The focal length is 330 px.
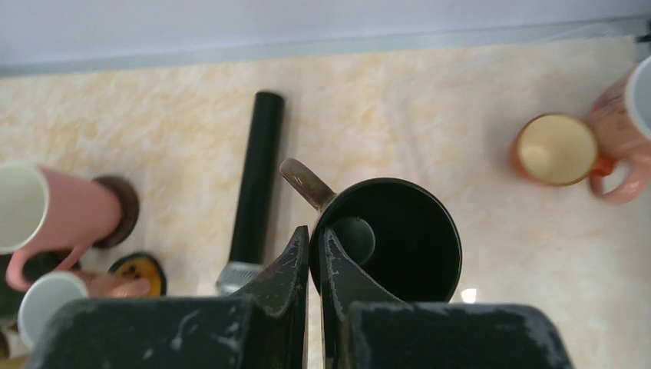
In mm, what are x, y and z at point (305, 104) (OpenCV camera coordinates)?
(-24, -97, 391)

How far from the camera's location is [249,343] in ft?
0.114

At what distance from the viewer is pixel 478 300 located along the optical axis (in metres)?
0.326

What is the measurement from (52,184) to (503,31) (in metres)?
0.502

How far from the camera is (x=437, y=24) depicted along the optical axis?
1.269ft

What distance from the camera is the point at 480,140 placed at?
1.158 ft

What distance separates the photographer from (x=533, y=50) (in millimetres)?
363

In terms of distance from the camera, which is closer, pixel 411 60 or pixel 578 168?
pixel 578 168

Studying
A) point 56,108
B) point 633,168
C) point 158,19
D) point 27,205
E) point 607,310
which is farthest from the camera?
point 56,108

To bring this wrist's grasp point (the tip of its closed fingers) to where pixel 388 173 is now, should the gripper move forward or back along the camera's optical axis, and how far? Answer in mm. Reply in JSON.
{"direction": "forward", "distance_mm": 213}

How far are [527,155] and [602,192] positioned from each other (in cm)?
7.2

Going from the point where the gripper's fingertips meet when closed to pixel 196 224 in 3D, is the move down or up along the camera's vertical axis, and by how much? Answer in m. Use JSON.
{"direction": "down", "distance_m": 0.023}

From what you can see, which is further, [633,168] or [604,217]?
[604,217]

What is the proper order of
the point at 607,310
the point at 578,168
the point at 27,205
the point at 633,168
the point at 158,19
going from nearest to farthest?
the point at 633,168, the point at 578,168, the point at 607,310, the point at 27,205, the point at 158,19

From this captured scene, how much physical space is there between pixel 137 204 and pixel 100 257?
0.077 meters

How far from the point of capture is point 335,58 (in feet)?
1.295

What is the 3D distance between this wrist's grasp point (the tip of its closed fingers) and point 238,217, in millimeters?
214

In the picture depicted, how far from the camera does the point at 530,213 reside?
333 millimetres

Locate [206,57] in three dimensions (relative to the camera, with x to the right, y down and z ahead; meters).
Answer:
(-0.153, -0.165, 0.421)

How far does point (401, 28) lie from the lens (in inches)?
15.55

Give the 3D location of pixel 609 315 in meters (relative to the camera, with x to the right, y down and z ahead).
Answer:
(0.265, 0.120, 0.307)

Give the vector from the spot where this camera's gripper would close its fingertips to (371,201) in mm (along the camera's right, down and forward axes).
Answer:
(26, -13, 13)

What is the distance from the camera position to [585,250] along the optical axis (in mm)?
319

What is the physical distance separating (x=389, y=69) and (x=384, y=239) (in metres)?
0.267

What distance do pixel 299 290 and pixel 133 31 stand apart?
0.435 meters

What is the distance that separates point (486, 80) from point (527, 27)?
0.305 feet
